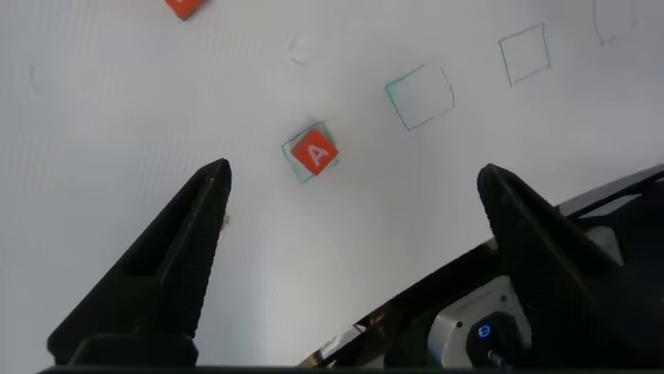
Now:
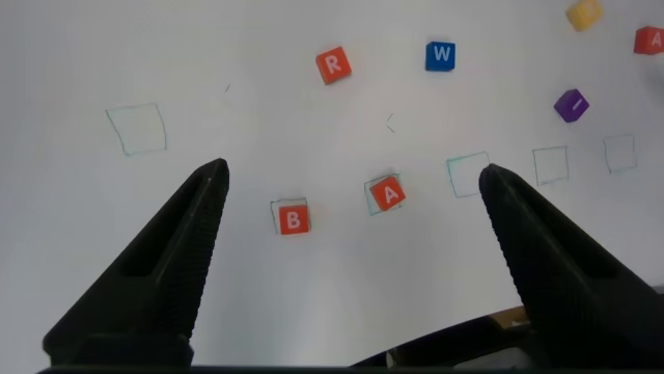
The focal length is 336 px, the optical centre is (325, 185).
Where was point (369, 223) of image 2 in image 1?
[303, 193]
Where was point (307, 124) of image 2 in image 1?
[176, 86]
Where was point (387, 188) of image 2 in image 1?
[311, 147]
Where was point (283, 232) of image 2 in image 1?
hidden
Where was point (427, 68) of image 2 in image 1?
out of view
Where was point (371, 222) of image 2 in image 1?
[305, 191]
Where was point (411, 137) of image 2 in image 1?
[330, 66]
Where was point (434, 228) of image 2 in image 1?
[386, 175]
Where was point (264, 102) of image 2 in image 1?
[100, 71]
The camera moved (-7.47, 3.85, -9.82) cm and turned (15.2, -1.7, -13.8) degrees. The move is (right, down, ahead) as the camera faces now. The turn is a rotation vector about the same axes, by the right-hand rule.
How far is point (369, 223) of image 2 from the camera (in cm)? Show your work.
In image 1: (303, 193)
Lens distortion: small
Corrected for the turn = (303, 193) rotated by (-15.2, 1.7, 13.8) degrees = (300, 279)
Parallax in x = 300 - 369 = -69 px
Pixels from centre = 300 - 325 = -25 px
Depth = (focal length · move right - pixels from centre · move ahead) / parallax = (336 · (-7.47) - (-25) · (-9.82)) / (-69) = (-2509.92 - 245.5) / (-69) = -2755.42 / (-69) = 39.9 cm
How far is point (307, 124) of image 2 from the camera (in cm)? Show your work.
In image 1: (176, 86)
Lens distortion: small
Corrected for the turn = (176, 86) rotated by (-15.2, 1.7, 13.8) degrees = (211, 149)
Parallax in x = 211 - 307 = -96 px
Pixels from centre = 211 - 325 = -114 px
Depth = (focal length · move right - pixels from centre · move ahead) / parallax = (336 · (-7.47) - (-114) · (-9.82)) / (-96) = (-2509.92 - 1119.48) / (-96) = -3629.4 / (-96) = 37.8 cm
